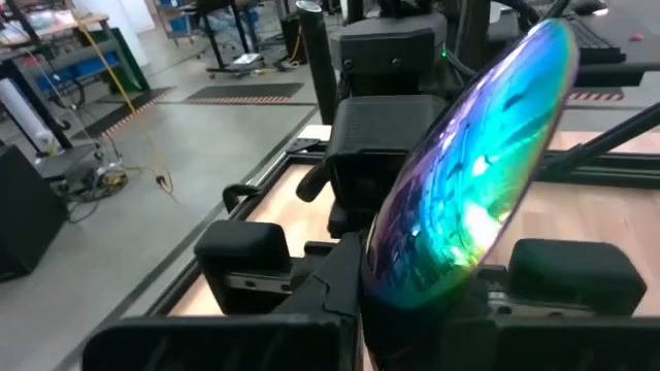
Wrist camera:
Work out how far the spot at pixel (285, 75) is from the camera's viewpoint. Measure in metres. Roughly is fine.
4.1 m
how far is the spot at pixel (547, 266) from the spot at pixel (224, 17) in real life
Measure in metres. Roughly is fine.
5.2 m
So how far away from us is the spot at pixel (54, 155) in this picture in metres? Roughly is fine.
3.0 m
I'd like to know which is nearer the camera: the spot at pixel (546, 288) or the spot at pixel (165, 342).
the spot at pixel (165, 342)
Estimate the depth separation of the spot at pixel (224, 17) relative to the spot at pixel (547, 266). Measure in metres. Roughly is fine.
4.4 m
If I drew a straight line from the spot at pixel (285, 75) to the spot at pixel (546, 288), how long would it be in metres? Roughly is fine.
4.3 m
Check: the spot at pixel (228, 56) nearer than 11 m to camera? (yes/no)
yes
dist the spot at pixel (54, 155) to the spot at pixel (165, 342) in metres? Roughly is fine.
3.9 m
